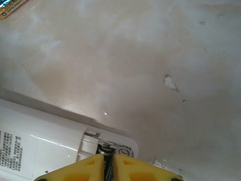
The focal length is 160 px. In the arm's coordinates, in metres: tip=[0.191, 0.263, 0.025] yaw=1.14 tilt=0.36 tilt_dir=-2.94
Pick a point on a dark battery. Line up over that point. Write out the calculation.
Dark battery: at (108, 175)
Going straight down, the gripper lands at: (112, 156)
Error right in the picture: about -0.002 m
Error up in the picture: about -0.012 m
Picture right, in the arm's axes = (cos(yaw), sin(yaw)) = (cos(1.14), sin(1.14)) = (0.418, 0.909)
Picture up, in the arm's axes = (-sin(yaw), cos(yaw)) = (-0.909, 0.418)
Move = error right * picture right + error up * picture up = -0.002 * (0.418, 0.909) + (-0.012) * (-0.909, 0.418) = (0.010, -0.007) m
Goal = tip + move = (0.191, 0.263) + (0.010, -0.007) = (0.201, 0.256) m
Distance to move = sqrt(0.010^2 + (-0.007)^2) = 0.012 m
Already lined up (within 0.02 m)? 0.012 < 0.02, so yes
